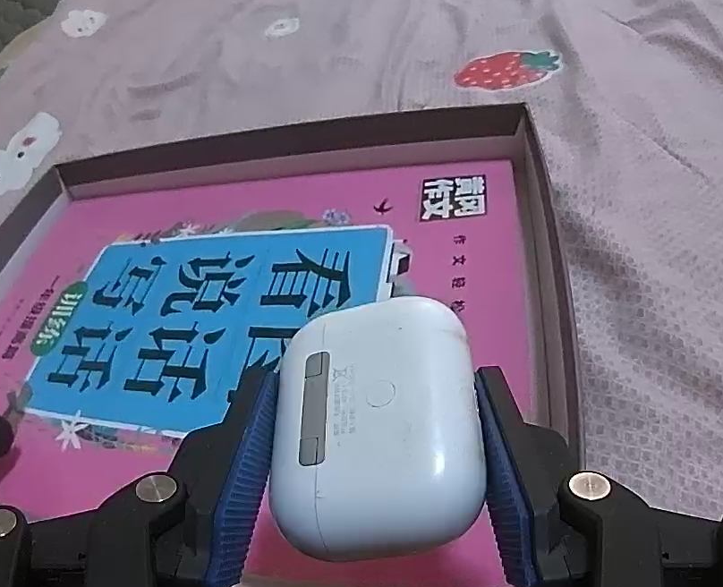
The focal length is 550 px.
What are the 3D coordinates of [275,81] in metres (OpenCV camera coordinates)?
(-0.067, -0.161, 0.398)

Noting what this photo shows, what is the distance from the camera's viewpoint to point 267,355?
0.215m

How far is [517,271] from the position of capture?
0.216 metres

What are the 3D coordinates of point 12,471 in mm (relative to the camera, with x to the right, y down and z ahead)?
(-150, 80, 195)

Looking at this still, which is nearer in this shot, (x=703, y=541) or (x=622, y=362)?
(x=703, y=541)

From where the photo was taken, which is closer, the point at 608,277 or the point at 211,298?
the point at 608,277

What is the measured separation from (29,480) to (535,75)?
1.205 ft

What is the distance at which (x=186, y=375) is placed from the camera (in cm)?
21.5

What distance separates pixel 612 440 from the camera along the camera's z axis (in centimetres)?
16.0

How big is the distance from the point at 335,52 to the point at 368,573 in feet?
1.227

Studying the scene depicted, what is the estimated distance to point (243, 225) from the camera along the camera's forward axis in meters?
0.278

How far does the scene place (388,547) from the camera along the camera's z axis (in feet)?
0.309

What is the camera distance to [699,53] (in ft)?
1.011

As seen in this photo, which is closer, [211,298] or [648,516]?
[648,516]

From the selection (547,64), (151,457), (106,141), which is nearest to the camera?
(151,457)

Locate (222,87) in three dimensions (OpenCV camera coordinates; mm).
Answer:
(-114, -164, 414)

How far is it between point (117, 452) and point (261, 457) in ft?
0.406

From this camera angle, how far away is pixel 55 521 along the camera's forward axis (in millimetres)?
73

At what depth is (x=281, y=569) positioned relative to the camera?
0.154 metres

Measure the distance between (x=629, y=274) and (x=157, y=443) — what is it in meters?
0.193

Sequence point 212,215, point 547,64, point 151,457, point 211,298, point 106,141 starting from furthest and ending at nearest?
point 106,141, point 547,64, point 212,215, point 211,298, point 151,457

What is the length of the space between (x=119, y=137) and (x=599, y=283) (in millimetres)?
374

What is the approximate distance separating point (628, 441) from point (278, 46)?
0.413m
